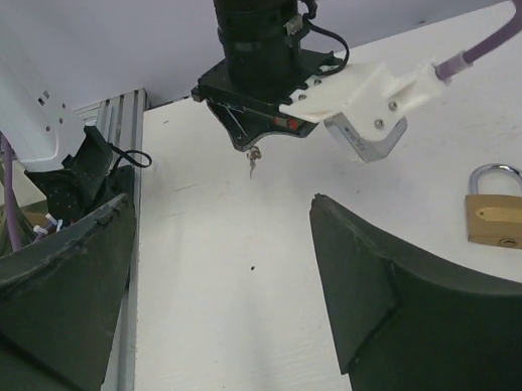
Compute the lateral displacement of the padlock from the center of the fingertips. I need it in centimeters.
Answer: Right: 26.7 cm.
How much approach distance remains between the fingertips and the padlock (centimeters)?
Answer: 10.4 cm.
